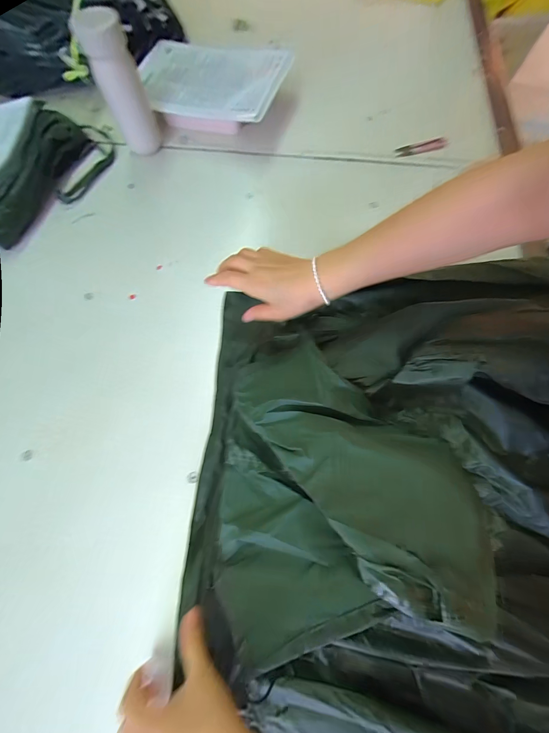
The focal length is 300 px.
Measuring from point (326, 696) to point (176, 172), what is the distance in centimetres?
77.4

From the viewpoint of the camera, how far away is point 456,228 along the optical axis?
27.4cm

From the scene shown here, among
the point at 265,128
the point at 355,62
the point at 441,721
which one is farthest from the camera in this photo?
the point at 265,128

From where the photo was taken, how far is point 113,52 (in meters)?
0.437

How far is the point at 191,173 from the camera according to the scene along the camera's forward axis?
56.1cm

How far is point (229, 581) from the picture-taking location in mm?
319

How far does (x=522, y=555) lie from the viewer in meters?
0.334

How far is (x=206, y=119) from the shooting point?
56.0cm

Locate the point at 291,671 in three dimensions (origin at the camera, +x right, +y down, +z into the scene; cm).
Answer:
(1.7, 30.5, 29.8)

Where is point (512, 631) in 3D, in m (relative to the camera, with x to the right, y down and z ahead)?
(0.226, 0.252, 0.280)

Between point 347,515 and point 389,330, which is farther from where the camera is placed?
point 389,330

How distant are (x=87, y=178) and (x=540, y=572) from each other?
0.912 m

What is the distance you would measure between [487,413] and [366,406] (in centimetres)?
14.3

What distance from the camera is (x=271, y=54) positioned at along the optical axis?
59.7 centimetres

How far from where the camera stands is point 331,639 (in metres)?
0.291

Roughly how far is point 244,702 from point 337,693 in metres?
0.092

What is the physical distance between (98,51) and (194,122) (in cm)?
17.6

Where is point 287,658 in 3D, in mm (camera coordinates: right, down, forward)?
(13, 286, 290)

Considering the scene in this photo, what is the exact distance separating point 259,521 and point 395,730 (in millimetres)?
207

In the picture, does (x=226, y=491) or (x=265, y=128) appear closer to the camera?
(x=226, y=491)

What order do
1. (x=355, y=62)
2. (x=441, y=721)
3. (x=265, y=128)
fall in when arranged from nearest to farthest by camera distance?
(x=441, y=721)
(x=355, y=62)
(x=265, y=128)

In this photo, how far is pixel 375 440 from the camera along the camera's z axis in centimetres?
32.7
